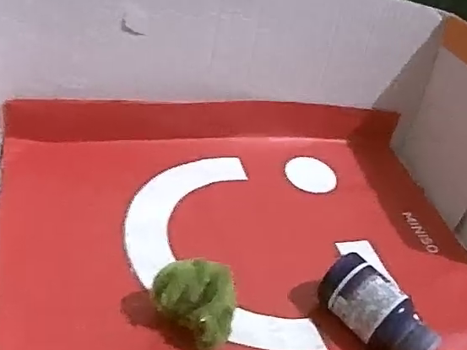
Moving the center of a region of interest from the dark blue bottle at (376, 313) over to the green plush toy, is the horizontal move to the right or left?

left

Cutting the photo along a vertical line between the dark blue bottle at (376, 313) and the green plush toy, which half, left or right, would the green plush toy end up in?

left

